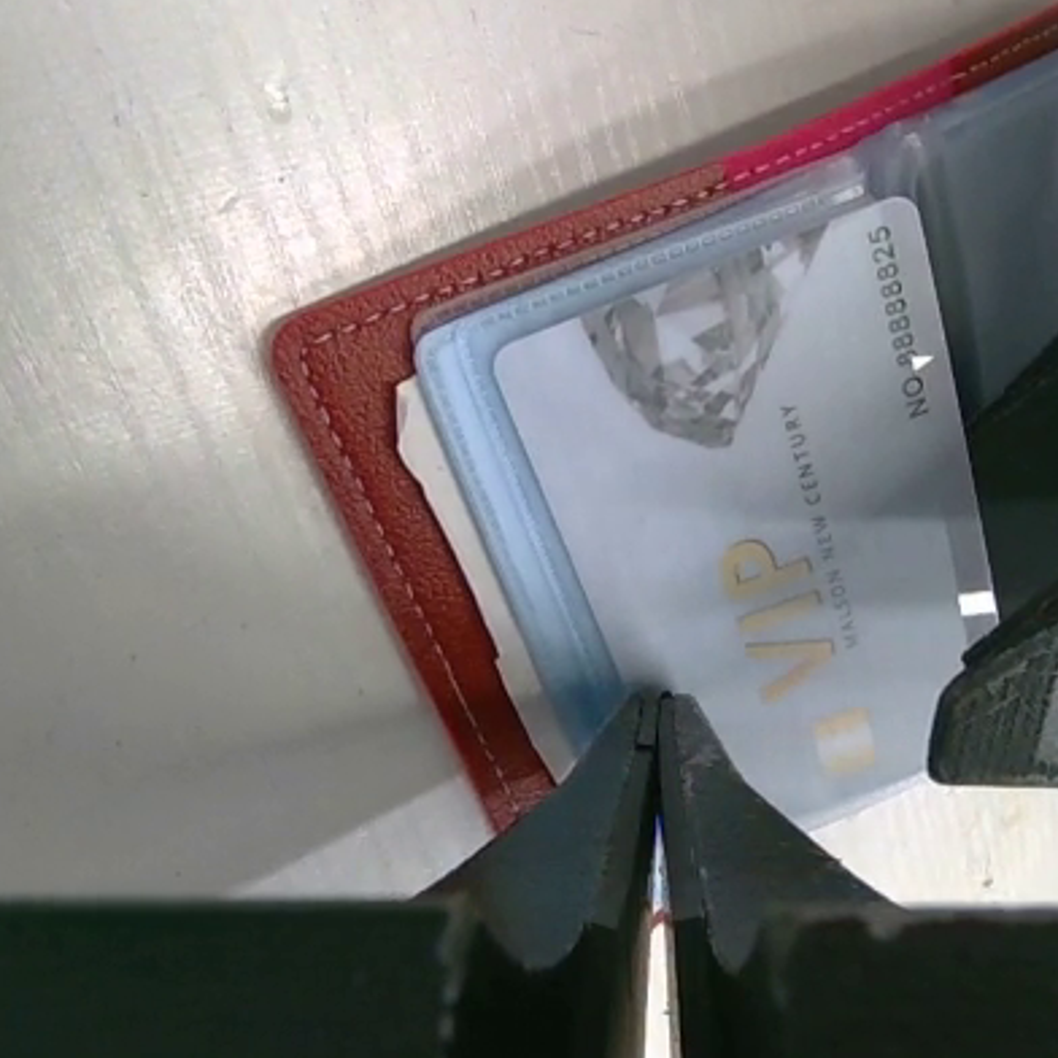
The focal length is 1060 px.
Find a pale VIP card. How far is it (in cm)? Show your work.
Pixel: (746, 435)
Edges: (593, 609), (965, 463)
Span in pixels = sqrt((965 - 593)**2 + (609 - 463)**2) = 400 px
Actual span ~ 5.6 cm
Depth = focal length * actual span / span in pixels = 1060 * 5.6 / 400 = 14.8 cm
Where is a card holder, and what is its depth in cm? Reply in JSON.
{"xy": [344, 349], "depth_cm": 12.0}
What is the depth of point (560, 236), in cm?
13.1
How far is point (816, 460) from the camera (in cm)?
14.2
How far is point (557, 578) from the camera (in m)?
0.135
